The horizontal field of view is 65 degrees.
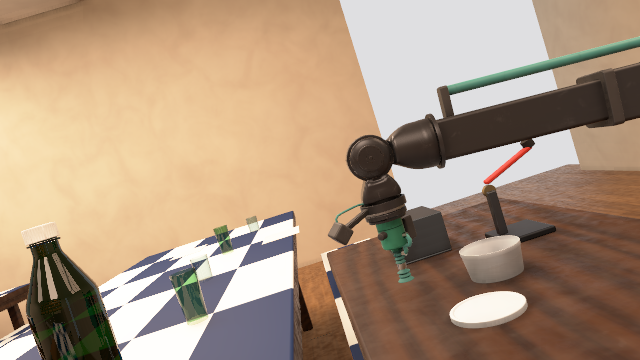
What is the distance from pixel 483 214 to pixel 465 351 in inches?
33.59

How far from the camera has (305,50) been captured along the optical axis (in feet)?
17.65

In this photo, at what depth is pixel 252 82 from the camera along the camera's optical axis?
5.36 metres

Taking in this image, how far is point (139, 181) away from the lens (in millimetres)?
5324

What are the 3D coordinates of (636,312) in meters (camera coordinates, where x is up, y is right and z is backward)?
(-0.164, 0.391, -0.616)

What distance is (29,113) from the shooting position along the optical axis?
17.205 ft

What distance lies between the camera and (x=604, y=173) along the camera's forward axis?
5.37 meters

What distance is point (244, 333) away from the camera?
103.1 cm

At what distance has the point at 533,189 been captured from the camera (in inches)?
225.04

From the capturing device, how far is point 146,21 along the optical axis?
17.330 ft

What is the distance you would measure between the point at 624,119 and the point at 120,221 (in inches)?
209.14

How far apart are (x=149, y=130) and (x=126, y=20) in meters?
1.18

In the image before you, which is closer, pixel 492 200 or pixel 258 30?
pixel 492 200

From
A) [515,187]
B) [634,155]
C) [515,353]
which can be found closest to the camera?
[515,353]

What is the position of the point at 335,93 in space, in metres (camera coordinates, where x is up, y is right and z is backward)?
(0.938, 0.168, -5.410)

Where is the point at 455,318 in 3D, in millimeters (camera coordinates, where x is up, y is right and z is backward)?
(-207, 203, -747)

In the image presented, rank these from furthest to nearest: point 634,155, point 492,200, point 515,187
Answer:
point 515,187
point 634,155
point 492,200

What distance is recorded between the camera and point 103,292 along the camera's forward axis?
235.3cm

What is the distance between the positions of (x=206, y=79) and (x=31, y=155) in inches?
78.81

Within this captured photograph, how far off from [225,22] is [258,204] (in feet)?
6.49

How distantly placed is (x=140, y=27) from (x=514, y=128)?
5291mm

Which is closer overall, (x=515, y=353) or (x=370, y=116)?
(x=515, y=353)
